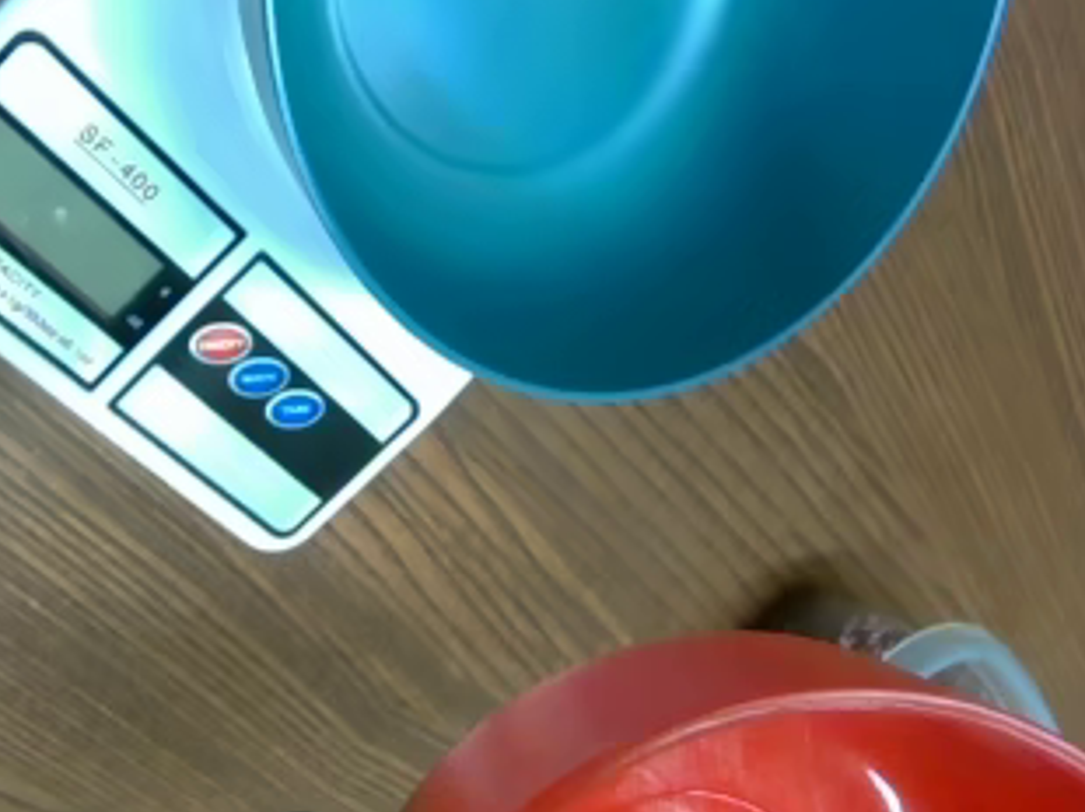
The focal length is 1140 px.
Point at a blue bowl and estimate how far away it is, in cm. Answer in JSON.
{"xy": [628, 50], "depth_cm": 28.2}
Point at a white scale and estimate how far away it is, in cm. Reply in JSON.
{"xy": [68, 190], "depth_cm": 25.8}
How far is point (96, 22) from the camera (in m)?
0.24
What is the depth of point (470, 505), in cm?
36.8
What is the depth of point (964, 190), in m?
0.41
